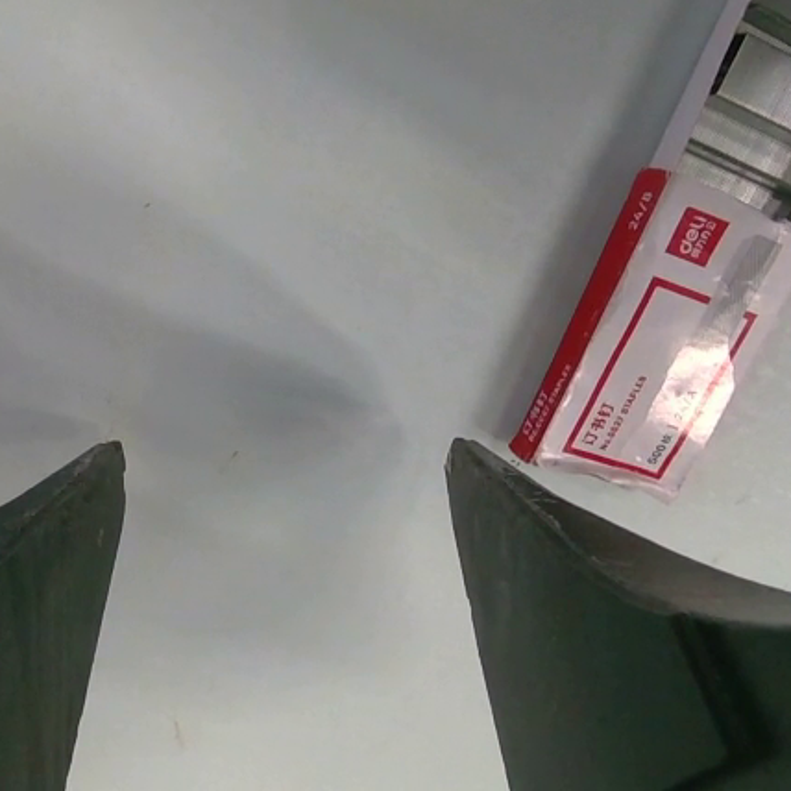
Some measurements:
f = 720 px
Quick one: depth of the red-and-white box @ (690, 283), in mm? Maybe 145 mm.
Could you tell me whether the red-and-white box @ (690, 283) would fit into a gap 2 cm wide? no
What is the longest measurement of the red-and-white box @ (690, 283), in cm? I make the red-and-white box @ (690, 283) about 6.3 cm.
